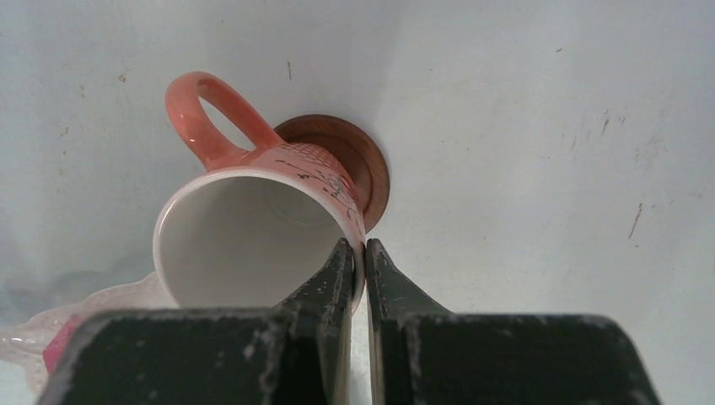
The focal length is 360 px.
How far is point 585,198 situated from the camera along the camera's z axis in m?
0.233

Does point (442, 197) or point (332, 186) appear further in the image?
point (442, 197)

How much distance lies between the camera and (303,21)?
203 mm

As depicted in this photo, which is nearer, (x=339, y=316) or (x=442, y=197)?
(x=339, y=316)

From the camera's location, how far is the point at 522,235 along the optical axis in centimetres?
24.6

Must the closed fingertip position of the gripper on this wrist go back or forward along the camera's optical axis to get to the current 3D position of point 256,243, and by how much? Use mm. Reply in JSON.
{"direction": "forward", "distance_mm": 45}

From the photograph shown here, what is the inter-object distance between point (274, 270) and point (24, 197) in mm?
209

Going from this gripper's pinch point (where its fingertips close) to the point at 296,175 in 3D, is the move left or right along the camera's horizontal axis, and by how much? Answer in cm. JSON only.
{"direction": "left", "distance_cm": 2.3}

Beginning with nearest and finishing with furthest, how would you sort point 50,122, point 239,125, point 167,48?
point 239,125
point 167,48
point 50,122

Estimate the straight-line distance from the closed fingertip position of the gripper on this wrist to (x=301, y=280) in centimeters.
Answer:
5.9

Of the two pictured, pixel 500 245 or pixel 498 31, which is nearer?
pixel 498 31

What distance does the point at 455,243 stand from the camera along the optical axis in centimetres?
25.1

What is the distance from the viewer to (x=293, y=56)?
0.691ft

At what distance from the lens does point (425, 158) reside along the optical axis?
0.229 m

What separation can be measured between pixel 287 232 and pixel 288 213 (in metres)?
0.012

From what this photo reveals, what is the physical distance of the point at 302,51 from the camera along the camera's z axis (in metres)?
0.209

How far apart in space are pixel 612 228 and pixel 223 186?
0.243 meters

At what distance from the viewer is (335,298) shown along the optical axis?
0.282 feet

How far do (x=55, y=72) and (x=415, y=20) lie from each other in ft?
0.725

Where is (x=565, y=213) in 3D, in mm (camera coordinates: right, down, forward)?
(135, 7, 238)

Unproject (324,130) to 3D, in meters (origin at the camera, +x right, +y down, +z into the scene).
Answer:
(-0.022, -0.044, 0.219)

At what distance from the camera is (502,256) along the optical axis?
25.2cm

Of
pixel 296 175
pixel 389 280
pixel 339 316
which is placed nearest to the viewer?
pixel 339 316

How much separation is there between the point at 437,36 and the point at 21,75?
25.5 centimetres

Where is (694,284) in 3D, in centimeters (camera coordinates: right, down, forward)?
(23.4, 5.7, 25.2)

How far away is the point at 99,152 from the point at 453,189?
23.6cm

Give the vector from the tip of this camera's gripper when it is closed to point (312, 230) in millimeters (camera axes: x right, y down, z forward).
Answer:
(-29, -1, 72)
